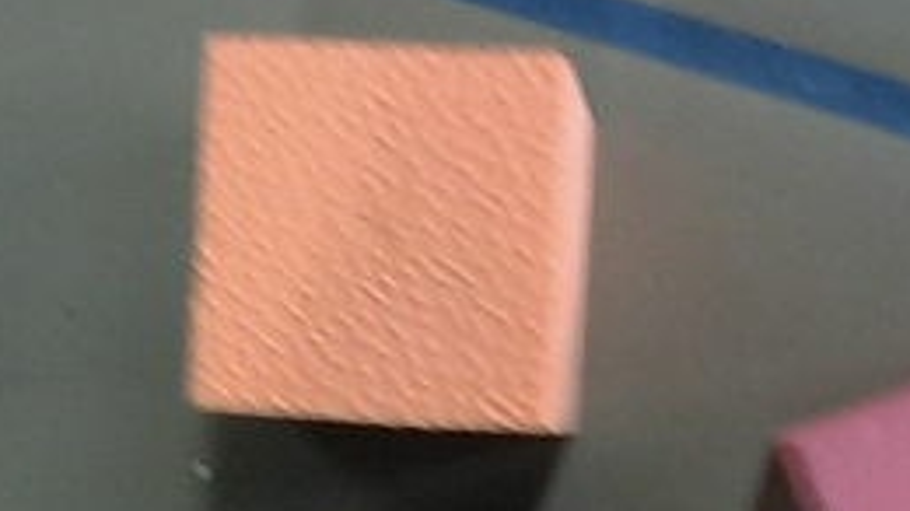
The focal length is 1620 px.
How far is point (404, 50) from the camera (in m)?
0.26
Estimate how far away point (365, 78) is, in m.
0.26
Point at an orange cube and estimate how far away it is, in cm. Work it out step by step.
Pixel: (390, 264)
Endpoints: (383, 423), (401, 42)
Apparent size = √((401 - 383)² + (423 - 42)²) = 381 px
Actual size ≈ 6.1 cm
Distance = focal length × actual size / apparent size = 1620 × 6.1 / 381 = 25.9 cm
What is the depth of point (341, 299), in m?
0.26
